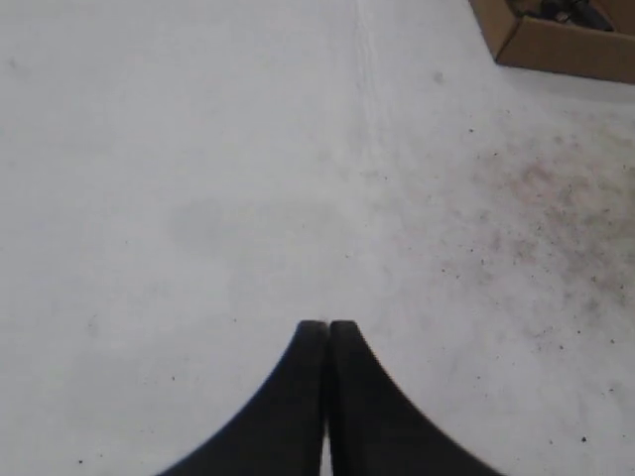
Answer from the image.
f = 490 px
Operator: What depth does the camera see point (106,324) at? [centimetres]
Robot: 20.2
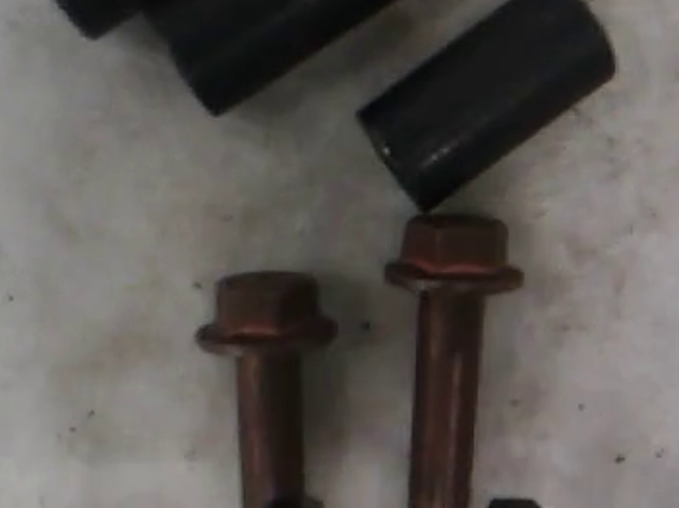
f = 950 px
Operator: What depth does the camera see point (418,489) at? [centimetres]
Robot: 14.3
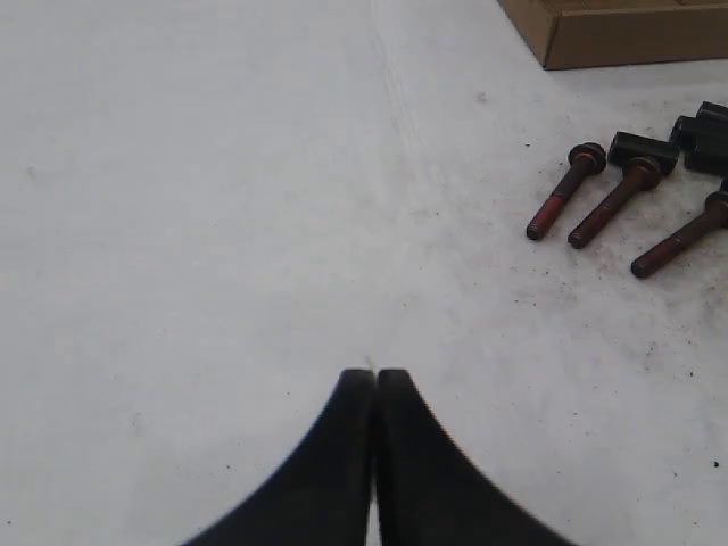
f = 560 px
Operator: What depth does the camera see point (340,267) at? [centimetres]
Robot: 26.2
